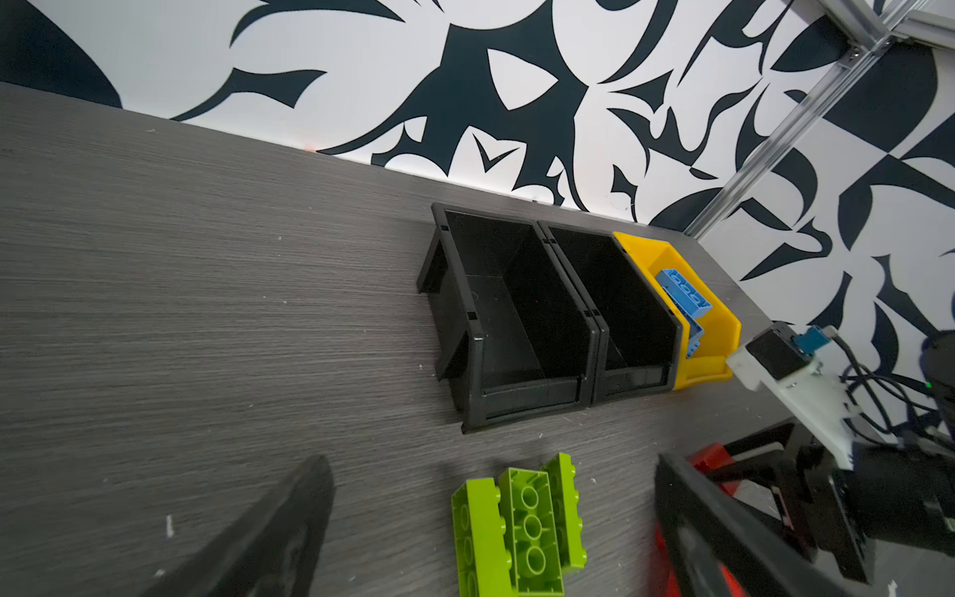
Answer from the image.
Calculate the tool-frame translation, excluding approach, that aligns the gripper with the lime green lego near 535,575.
0.029 m right and 0.147 m down.
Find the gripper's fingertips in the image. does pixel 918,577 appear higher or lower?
Pixel 918,577 is lower in the image.
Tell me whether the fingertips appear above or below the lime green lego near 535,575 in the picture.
In the picture, the fingertips are above the lime green lego near 535,575.
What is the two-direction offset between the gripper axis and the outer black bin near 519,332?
It's 0.035 m right and 0.113 m down.
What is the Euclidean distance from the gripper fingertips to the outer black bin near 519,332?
The outer black bin near 519,332 is 0.263 m away.
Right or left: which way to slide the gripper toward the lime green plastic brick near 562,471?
Hmm, right.
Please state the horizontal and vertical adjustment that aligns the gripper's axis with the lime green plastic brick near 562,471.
Move 0.054 m right and 0.129 m down.
